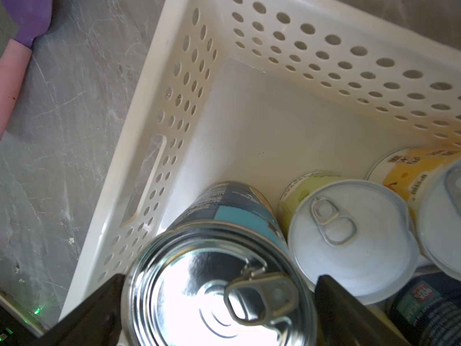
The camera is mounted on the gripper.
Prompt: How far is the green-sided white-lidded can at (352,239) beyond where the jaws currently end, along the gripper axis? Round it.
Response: Roughly 3 cm.

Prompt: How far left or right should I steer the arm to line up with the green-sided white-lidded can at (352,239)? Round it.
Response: 9 cm right.

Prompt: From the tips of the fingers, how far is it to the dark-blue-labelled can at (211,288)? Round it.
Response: Roughly 2 cm.

